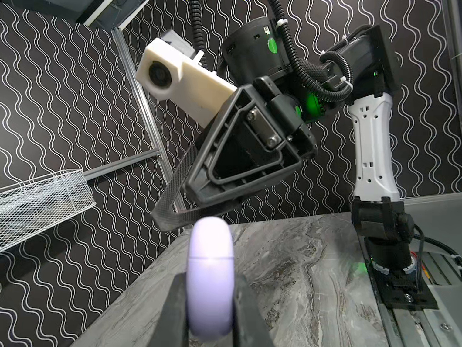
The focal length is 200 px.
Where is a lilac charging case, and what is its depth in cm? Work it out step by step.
Position in the image: (211, 252)
Opposite edges: (186, 279), (234, 279)
Apparent size = 234 - 186 = 48 px
Actual size ≈ 1.9 cm
Depth = focal length · actual size / apparent size = 200 · 1.9 / 48 = 7.9 cm
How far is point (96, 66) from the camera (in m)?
0.847
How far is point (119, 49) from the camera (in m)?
0.958
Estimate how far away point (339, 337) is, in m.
0.345
